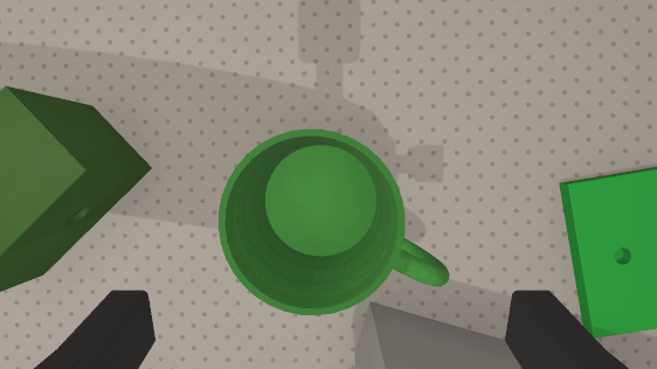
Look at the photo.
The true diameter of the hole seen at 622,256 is 0.4 inches.
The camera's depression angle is 86 deg.
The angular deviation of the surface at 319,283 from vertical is 0 deg.
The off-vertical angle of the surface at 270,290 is 1 deg.
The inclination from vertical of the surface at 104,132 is 0 deg.
